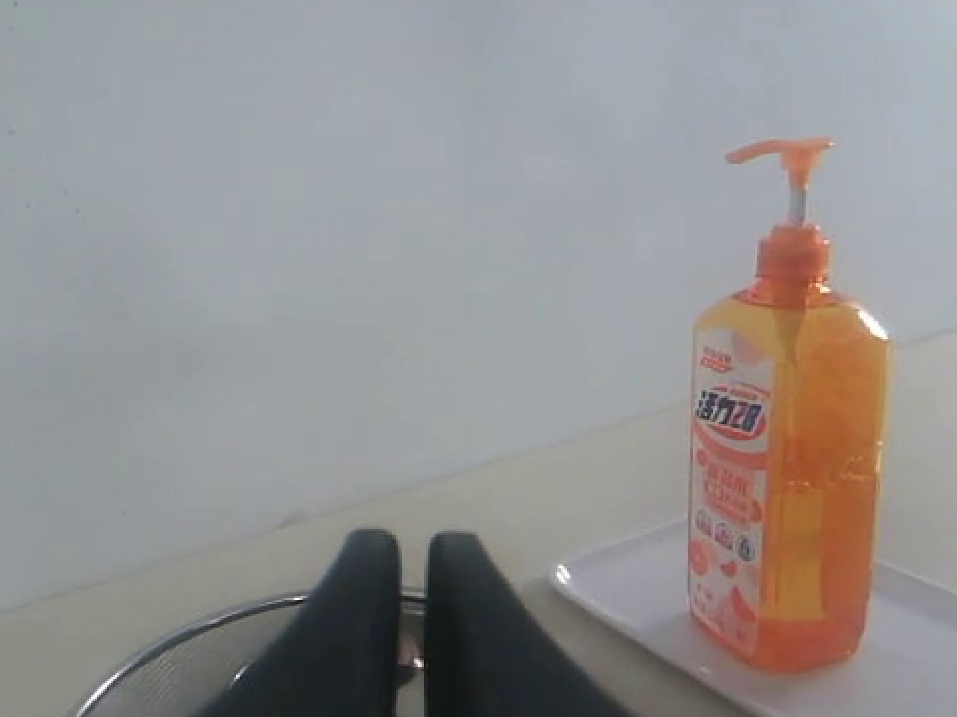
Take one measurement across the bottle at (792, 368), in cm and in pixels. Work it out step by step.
Real size ≈ 27.8 cm
Opposite edges: (778, 675), (803, 138)
Size in pixels = √((803 - 778)² + (675 - 138)²) = 538 px
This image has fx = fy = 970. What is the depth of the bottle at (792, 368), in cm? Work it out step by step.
Depth = focal length · real size / size in pixels = 970 · 27.8 / 538 = 50.1 cm
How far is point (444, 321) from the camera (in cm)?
75.8
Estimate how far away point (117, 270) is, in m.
0.620
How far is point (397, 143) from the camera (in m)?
0.701
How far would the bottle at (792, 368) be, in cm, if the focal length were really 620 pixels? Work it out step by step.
Depth = focal length · real size / size in pixels = 620 · 27.8 / 538 = 32.0 cm
